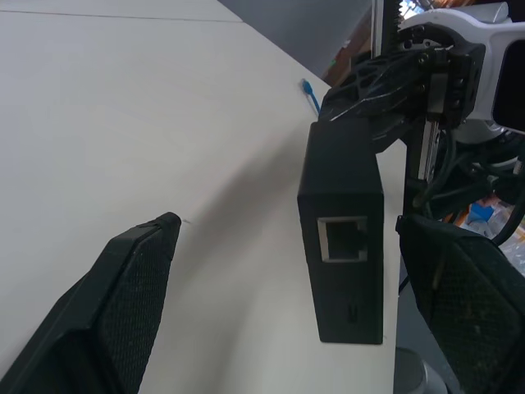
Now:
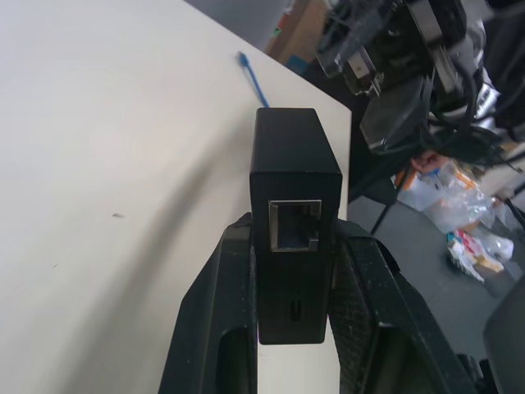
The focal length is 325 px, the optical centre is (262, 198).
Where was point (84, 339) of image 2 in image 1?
hidden
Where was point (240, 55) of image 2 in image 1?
[304, 83]
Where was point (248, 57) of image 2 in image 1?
[311, 84]
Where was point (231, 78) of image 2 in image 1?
[295, 104]
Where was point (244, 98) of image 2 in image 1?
[307, 124]
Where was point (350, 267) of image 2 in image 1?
on the gripper
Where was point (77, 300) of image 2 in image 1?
hidden
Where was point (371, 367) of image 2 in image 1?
on the gripper
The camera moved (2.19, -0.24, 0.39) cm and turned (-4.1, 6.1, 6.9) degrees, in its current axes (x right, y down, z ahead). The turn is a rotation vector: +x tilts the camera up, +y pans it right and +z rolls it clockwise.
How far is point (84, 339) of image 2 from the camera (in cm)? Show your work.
Same point in image 1: hidden, so can't triangulate
Estimated depth ≈ 14.3 cm
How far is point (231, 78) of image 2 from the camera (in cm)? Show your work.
Same point in image 1: (295, 104)
Lens distortion: small
With the camera's turn undone = (295, 104) rotated by (4.1, -6.1, -6.9) degrees = (248, 77)
Disparity in x = 248 − 231 = 17 px
Pixels from centre = 248 − 262 = -14 px
Depth = (focal length × move right − pixels from centre × move ahead) ÷ disparity = (325 × 2.19 − (-14) × 0.39) ÷ 17 = (711.75 − (-5.46)) ÷ 17 = 717.21 ÷ 17 = 42.2 cm
